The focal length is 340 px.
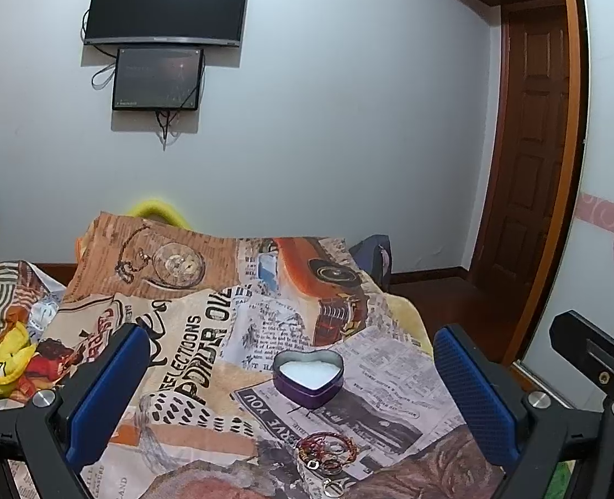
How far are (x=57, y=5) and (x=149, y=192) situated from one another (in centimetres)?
108.6

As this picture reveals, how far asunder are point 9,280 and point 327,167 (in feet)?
4.97

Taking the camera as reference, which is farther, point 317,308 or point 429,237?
point 429,237

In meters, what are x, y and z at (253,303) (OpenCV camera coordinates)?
(-0.093, 0.095, 0.589)

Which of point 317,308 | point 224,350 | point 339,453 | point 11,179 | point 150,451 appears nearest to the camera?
point 150,451

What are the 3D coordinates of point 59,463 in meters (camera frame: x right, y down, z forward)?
(-0.048, 0.044, 0.044)

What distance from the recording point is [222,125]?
146.4 centimetres

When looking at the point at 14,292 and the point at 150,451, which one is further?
the point at 14,292

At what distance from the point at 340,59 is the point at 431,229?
1216 millimetres

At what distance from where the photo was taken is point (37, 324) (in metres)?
0.57

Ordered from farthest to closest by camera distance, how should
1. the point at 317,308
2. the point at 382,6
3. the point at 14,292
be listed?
1. the point at 382,6
2. the point at 14,292
3. the point at 317,308

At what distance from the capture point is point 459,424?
36.1cm

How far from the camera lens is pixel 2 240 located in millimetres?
1218

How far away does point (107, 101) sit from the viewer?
4.031 feet

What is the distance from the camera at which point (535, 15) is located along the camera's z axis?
1.39 meters

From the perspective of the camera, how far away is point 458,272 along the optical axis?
2.36 meters

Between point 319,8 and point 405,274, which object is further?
point 405,274

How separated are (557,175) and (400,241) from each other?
1080 millimetres

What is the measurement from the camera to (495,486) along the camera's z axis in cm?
27.1

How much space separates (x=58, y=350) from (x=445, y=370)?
63.5 centimetres

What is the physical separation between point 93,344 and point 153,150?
1.13m

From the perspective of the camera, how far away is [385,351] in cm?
54.2

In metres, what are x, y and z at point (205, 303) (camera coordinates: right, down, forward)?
(-0.177, 0.096, 0.571)
